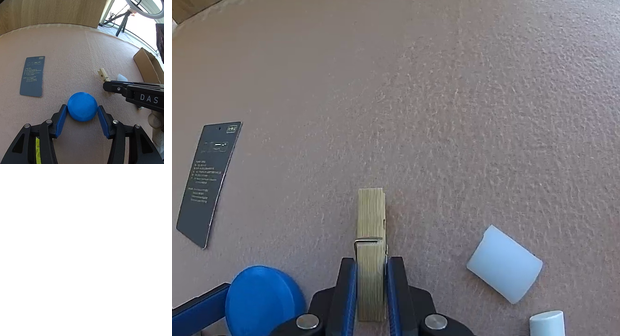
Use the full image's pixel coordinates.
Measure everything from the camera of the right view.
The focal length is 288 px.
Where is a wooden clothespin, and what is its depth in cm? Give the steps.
Location: (371, 256)
Edges: (370, 188), (370, 322)
Apparent span = 322 - 188 = 134 px
Physical span ~ 6.3 cm
Depth = focal length * physical span / apparent span = 288 * 6.3 / 134 = 13.5 cm
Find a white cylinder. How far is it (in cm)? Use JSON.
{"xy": [505, 264], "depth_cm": 10.5}
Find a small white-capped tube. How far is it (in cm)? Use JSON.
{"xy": [549, 333], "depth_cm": 8.8}
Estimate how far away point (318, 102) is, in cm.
17.9
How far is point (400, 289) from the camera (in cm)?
9.6
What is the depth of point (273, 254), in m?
0.156
